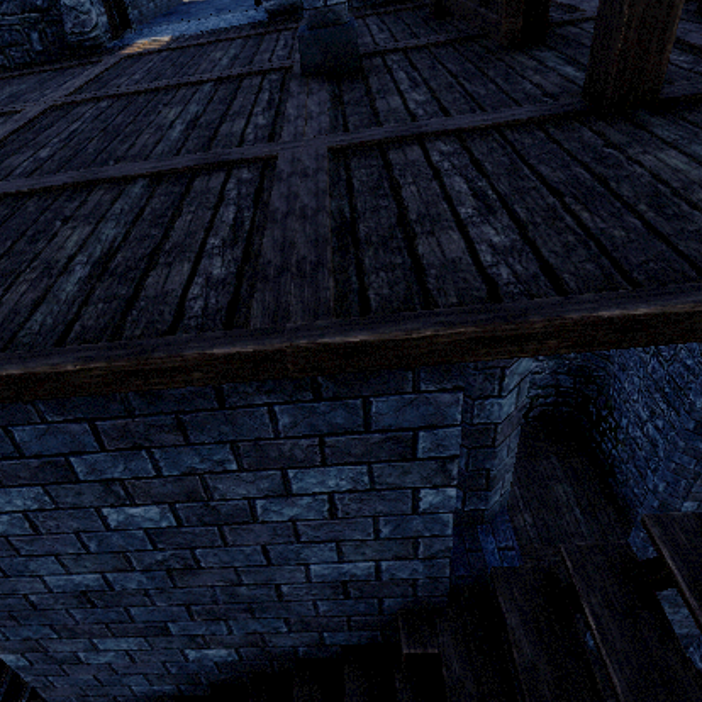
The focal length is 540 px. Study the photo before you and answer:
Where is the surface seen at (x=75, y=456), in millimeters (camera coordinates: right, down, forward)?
(-1206, 465, 2213)

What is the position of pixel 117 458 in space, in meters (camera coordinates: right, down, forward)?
(-1.02, 0.47, 2.23)

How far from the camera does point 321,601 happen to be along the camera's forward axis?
2.98 m

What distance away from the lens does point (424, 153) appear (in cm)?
333

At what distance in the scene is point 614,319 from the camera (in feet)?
6.03

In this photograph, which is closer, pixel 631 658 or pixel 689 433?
pixel 631 658

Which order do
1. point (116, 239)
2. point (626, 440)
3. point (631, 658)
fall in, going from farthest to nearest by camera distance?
point (626, 440) → point (116, 239) → point (631, 658)

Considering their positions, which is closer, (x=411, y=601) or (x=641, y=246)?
(x=641, y=246)

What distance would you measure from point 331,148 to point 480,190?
1.16 m

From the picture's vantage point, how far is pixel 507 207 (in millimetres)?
2622

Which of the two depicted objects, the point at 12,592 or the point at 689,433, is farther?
the point at 689,433

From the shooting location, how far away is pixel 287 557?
2.71 m

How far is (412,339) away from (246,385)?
0.65 metres

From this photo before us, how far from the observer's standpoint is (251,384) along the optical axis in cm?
202

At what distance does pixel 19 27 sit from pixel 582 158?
10235 millimetres

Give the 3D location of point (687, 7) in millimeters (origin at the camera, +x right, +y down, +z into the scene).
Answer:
(3103, -3189, 5784)

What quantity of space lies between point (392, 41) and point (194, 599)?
608 cm

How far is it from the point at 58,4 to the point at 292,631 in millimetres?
10472

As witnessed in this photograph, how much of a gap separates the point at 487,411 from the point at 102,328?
194 centimetres

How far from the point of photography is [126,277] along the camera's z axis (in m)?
2.40

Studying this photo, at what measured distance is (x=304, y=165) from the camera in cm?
327

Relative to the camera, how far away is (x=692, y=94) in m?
3.51

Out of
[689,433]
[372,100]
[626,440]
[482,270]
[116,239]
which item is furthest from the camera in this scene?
[626,440]
